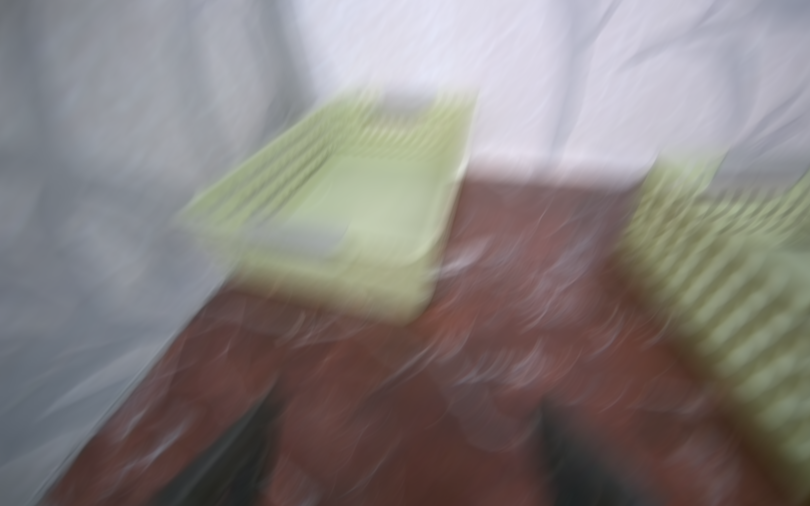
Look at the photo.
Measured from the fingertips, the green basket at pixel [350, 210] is 28.8 centimetres away.
